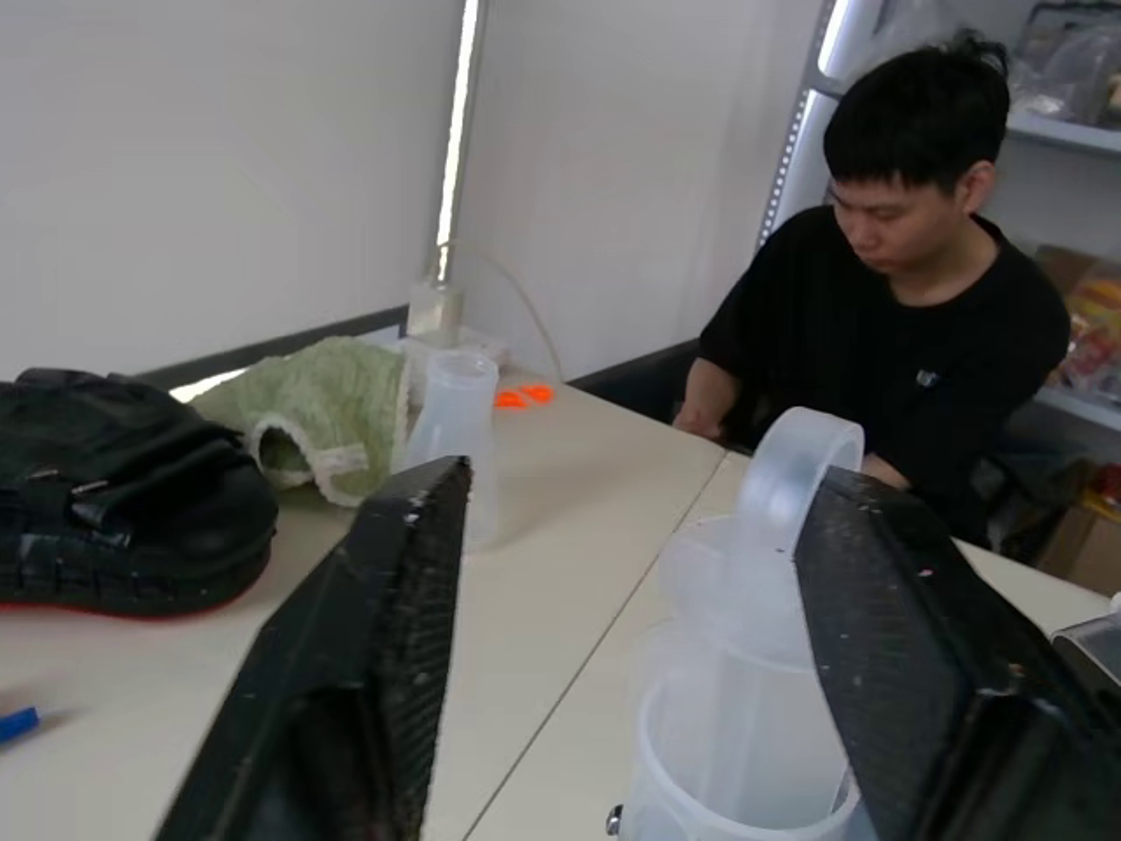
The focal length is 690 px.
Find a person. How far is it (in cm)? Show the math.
Position in the image: (909, 298)
Edges: (794, 216), (1067, 338)
Size in pixels = √((1067 - 794)² + (338 - 216)²) = 299 px
Real size ≈ 38.8 cm
Depth = focal length · real size / size in pixels = 690 · 38.8 / 299 = 89.5 cm
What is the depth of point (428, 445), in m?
0.465
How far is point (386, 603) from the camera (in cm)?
6.5
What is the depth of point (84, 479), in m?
0.343
